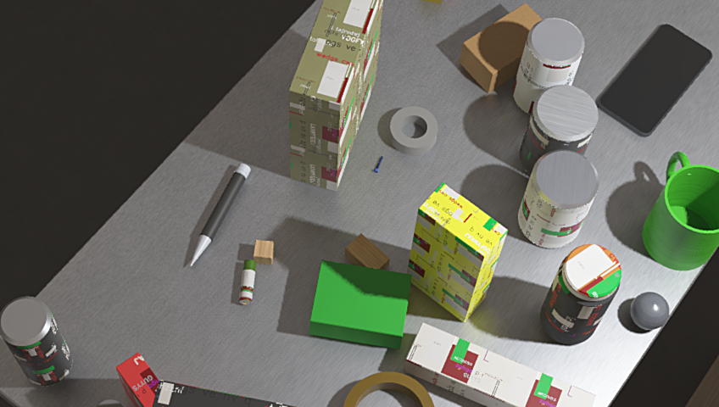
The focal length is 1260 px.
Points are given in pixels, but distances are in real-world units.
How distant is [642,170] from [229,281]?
51.1cm

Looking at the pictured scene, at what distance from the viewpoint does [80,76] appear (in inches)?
101.74

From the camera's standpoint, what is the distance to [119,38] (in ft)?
8.63

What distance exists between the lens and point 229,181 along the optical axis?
1.47m

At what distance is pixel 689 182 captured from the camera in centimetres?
143.0

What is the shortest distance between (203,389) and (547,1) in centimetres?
73.9

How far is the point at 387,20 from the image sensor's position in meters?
1.59

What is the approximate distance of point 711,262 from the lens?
96.45 inches

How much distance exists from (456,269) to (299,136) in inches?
9.12

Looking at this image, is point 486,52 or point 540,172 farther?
point 486,52

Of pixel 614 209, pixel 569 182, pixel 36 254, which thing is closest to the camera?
pixel 569 182

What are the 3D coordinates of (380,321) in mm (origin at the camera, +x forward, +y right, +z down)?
(1364, 23, 128)

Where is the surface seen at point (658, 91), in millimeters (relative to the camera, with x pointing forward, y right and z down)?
(1550, 369, -139)

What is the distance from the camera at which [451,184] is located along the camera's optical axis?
149.0 cm

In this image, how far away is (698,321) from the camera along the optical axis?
239.3 cm

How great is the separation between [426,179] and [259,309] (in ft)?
0.84

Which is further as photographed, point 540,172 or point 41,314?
point 540,172

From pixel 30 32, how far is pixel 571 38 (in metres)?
1.52

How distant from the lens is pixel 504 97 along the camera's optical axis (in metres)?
1.55

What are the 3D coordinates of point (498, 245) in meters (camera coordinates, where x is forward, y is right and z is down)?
(1.280, 0.142, 0.043)

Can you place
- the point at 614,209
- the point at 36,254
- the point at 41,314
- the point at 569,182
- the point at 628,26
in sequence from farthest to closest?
the point at 36,254
the point at 628,26
the point at 614,209
the point at 569,182
the point at 41,314

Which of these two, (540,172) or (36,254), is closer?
(540,172)

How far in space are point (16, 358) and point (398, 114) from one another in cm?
52.6
